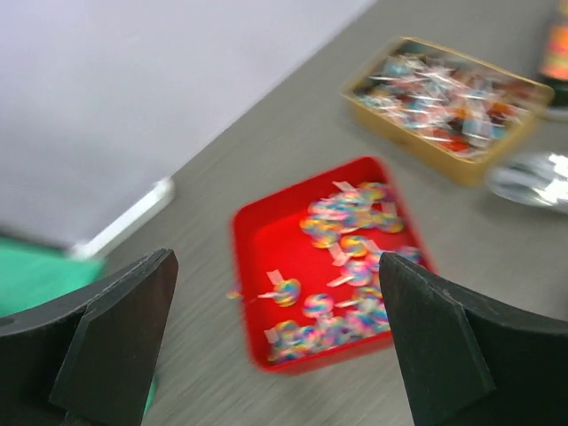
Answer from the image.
Figure out whether the shiny metal scoop lies left or right of the hand. Answer in a sentence.

Relative to my fingers, the shiny metal scoop is on my right.

Estimate how much forward motion is left before the fingertips come level with the shiny metal scoop. Measure in m. Answer in a sentence.

The remaining forward travel before the fingers are even with the shiny metal scoop is 0.134 m.

